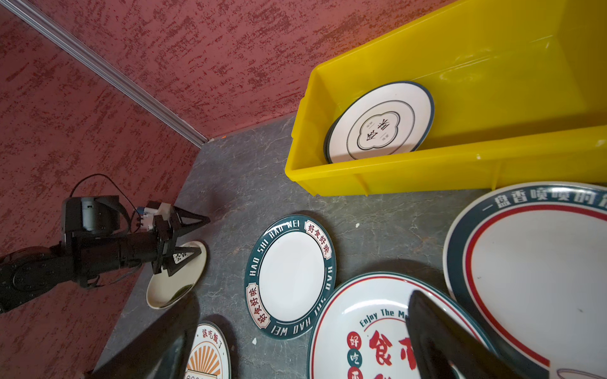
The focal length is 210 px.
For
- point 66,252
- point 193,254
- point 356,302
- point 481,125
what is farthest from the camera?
point 193,254

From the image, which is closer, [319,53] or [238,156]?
[319,53]

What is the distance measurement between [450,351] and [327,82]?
0.451 metres

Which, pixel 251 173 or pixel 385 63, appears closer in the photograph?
pixel 385 63

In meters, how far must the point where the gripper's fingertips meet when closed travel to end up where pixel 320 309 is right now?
0.218

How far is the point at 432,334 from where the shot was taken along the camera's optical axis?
0.253 feet

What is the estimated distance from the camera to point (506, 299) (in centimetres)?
21.0

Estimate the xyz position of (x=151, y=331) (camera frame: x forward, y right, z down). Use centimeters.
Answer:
(7.0, -4.9, 4.5)

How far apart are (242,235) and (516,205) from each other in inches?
17.68

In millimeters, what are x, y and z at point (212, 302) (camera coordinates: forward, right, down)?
(435, -178, 222)

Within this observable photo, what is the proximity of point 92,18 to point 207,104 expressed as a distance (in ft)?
0.981

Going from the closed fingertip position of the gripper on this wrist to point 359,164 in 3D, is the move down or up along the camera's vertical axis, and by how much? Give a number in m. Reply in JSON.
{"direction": "up", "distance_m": 0.076}

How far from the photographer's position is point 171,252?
1.383 feet

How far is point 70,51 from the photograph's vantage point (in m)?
0.585

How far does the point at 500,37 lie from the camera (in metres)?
0.311

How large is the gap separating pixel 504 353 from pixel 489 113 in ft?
0.894

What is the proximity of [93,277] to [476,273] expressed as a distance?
1.825ft

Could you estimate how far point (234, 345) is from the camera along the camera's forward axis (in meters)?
0.361

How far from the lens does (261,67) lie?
51.5 cm

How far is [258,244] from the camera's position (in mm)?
412

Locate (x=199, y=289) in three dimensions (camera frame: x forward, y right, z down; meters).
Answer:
(0.472, -0.224, 0.216)

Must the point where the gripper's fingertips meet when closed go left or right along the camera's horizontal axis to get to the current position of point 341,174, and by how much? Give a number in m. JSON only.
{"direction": "right", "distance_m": 0.055}

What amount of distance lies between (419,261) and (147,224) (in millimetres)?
503

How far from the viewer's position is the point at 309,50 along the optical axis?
1.464 ft

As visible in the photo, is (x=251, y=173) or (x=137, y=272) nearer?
(x=251, y=173)

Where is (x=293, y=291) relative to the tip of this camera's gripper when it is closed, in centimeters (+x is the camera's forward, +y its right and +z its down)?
(24.5, -1.0, 10.7)

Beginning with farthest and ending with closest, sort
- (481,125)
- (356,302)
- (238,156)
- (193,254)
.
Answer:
(238,156) → (193,254) → (481,125) → (356,302)
